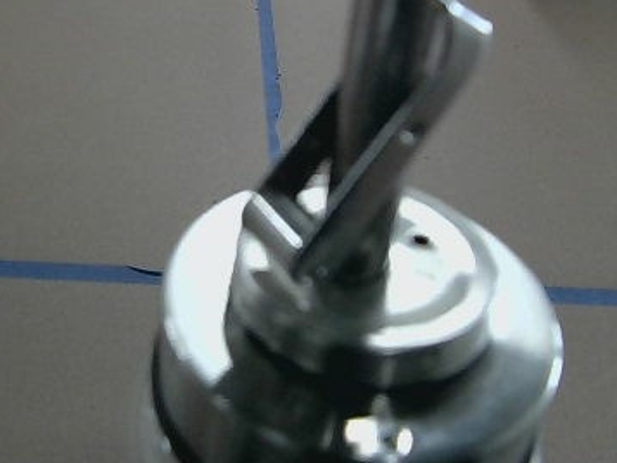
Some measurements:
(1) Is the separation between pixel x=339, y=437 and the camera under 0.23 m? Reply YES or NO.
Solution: YES
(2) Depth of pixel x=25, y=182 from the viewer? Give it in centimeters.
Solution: Around 36.8 cm.
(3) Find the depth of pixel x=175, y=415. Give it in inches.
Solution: Maybe 4.0 in.
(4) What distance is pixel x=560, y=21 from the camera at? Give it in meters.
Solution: 0.604 m or so.
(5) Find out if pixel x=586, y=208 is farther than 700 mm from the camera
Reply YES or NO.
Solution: NO
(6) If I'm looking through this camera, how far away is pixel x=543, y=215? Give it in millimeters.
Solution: 413 mm or so.
